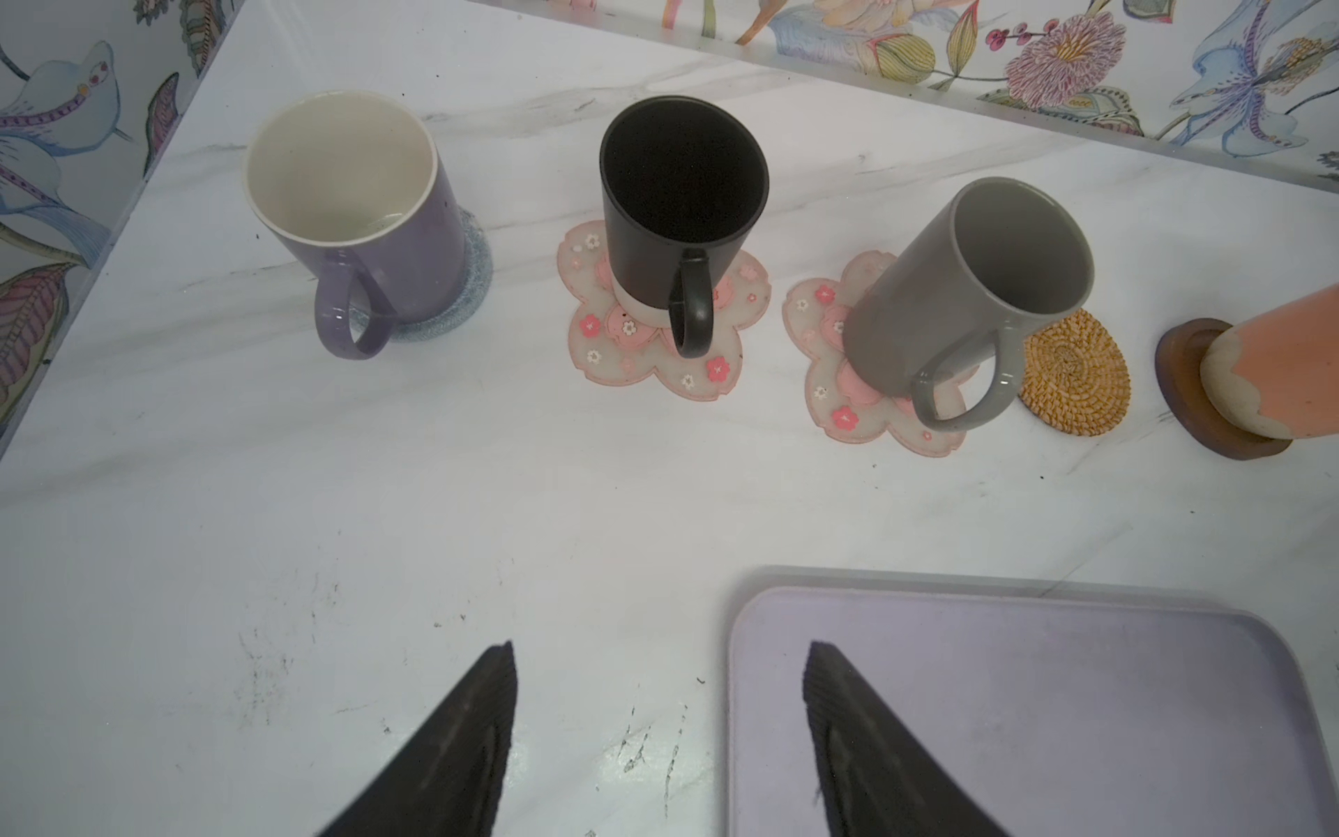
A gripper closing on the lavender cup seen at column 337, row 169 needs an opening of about 3.0 in.
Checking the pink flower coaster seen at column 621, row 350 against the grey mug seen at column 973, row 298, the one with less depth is the grey mug.
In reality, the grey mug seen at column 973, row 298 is 3.0 in wide.
